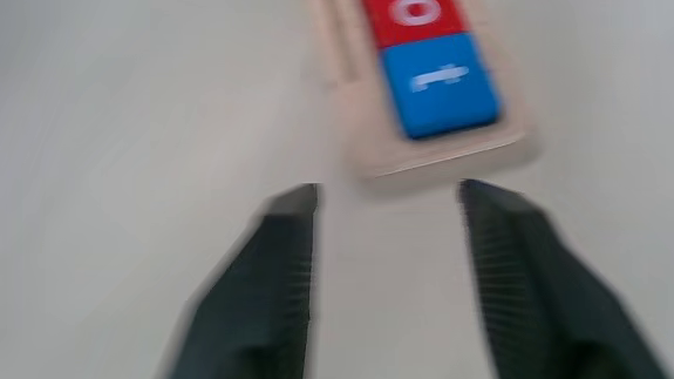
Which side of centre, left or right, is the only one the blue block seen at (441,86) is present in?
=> Right
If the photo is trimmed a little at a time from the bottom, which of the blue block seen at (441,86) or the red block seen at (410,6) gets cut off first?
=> The blue block
